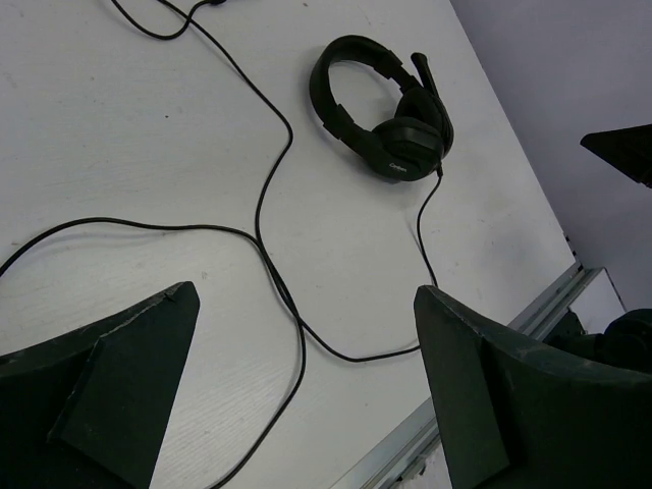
Operator: Figure out whether the surface at x=301, y=453 or the surface at x=414, y=417 is nearer the camera.
Robot: surface at x=301, y=453
Operator: What's the z-distance of the surface at x=228, y=99 from the camera in mm? Number only.
Robot: 388
Operator: Estimate the distance between the camera and the surface at x=454, y=318. Use mm. Number only.
Robot: 108
Operator: How far does the surface at x=550, y=73 lie from the point of view of this shot in mm? Number only.
Robot: 720
Operator: The surface at x=209, y=387 is how far from the camera in mm? Number only.
Robot: 301
